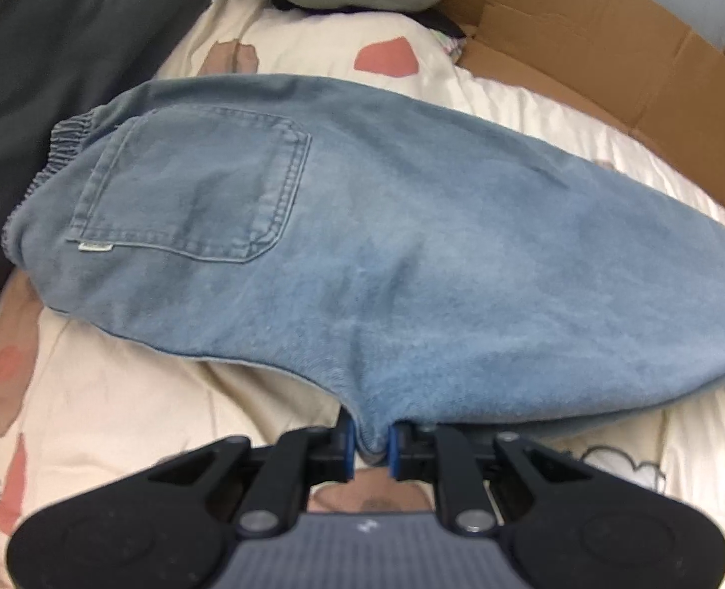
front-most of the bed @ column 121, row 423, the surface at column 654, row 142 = bed @ column 121, row 423
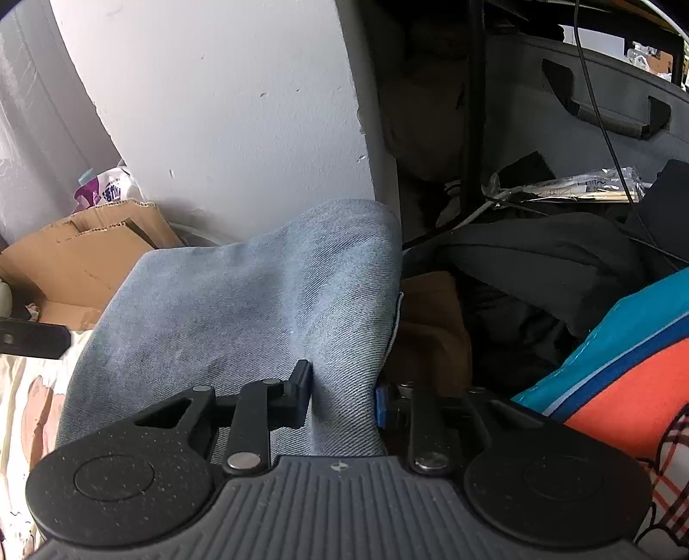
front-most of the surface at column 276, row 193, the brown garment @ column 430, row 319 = brown garment @ column 430, row 319
